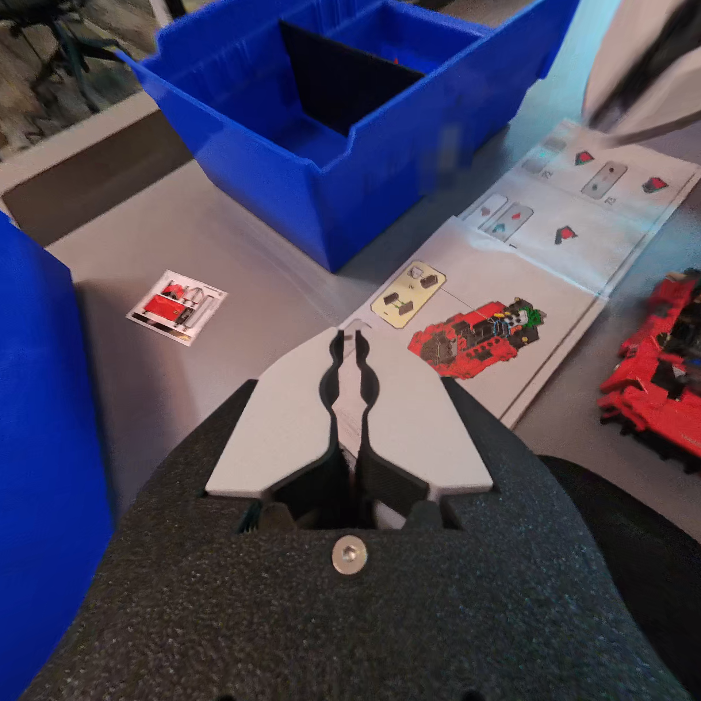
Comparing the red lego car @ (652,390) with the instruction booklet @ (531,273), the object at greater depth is the instruction booklet.
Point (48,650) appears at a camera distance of 11cm.
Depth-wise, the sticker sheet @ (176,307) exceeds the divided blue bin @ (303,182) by 8cm.
